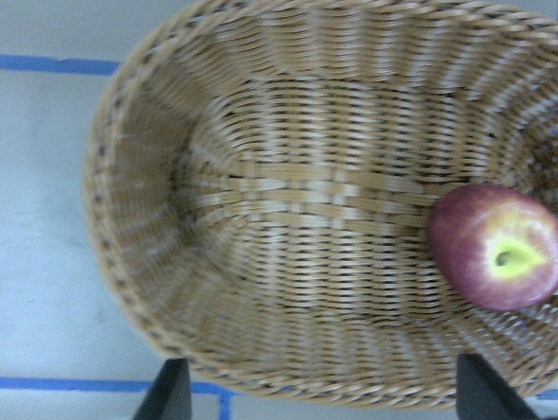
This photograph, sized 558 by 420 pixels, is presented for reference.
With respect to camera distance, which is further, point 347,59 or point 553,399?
point 553,399

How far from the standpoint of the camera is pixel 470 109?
0.305 m

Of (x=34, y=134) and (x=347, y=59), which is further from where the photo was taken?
(x=34, y=134)

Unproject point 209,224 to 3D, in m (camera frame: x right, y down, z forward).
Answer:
(-0.049, 0.010, 0.306)

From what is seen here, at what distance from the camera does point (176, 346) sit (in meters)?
0.255

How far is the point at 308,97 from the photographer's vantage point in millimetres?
297

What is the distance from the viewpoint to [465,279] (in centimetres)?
25.1

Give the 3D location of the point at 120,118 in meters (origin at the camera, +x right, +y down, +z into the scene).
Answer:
(-0.084, -0.049, 0.236)

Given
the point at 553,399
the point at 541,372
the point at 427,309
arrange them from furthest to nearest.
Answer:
1. the point at 553,399
2. the point at 427,309
3. the point at 541,372

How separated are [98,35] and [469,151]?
0.867 feet

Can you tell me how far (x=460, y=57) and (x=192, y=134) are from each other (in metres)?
0.178

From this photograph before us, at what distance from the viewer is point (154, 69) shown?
9.21 inches

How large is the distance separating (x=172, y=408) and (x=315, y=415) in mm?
259

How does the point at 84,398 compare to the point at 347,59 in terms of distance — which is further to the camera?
the point at 84,398

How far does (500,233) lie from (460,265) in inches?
1.12

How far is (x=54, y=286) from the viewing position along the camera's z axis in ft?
1.058

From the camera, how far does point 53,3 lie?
0.936ft

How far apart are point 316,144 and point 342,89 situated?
4.1cm

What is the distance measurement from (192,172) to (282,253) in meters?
0.084

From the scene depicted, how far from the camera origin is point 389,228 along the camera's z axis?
1.021 feet

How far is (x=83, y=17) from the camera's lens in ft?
0.943

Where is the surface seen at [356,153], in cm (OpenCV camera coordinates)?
(5.3, -3.9, 30.1)

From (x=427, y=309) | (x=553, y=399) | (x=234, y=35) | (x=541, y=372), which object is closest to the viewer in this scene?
(x=234, y=35)
